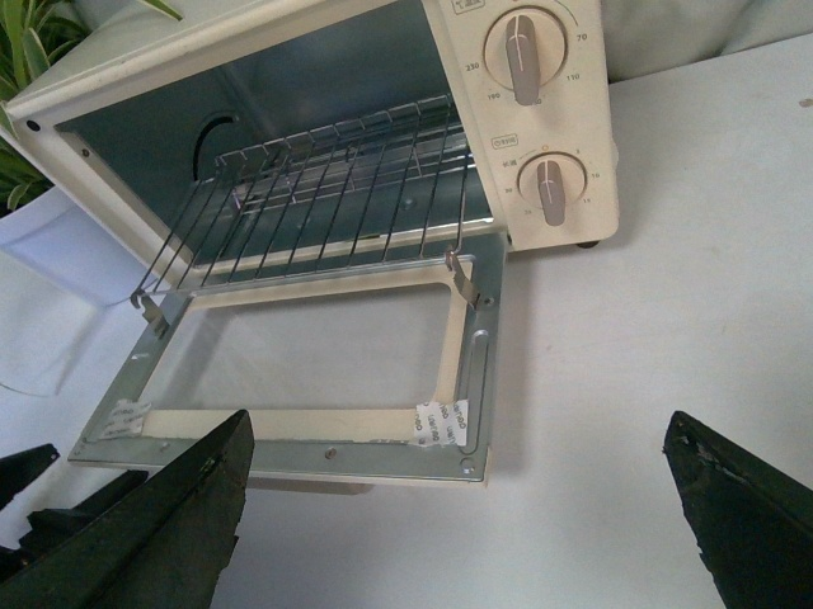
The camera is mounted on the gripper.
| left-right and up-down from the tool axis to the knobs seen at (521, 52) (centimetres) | 3.8 right, 5.8 up |
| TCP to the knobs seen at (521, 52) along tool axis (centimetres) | 15.6 |
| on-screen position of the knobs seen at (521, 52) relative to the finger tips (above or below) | above |
